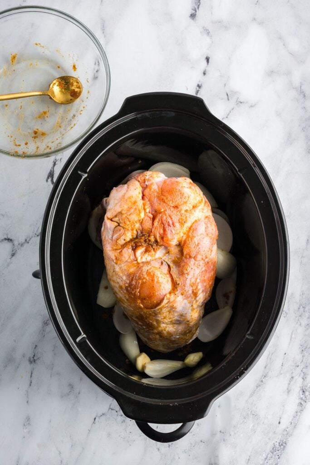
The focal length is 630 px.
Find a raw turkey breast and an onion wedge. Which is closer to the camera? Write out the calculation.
Raw turkey breast: at (161, 256), depth ≈ 67.4 cm
Onion wedge: at (214, 324), depth ≈ 74.4 cm
Compare the depths: 67.4 < 74.4
Answer: raw turkey breast
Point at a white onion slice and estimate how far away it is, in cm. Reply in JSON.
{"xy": [165, 381], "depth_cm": 69.9}
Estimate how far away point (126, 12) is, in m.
0.836
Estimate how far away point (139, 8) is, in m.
0.837
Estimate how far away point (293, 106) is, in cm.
84.7
